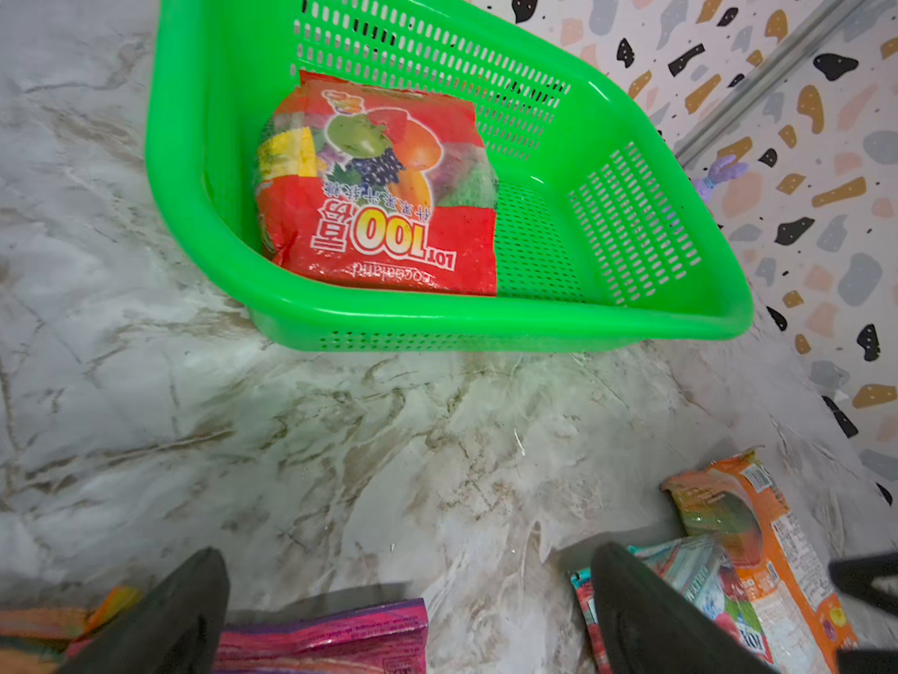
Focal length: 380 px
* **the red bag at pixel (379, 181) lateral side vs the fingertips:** left
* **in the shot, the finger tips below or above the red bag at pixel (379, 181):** below
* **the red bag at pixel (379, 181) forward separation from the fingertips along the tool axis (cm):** 16.6
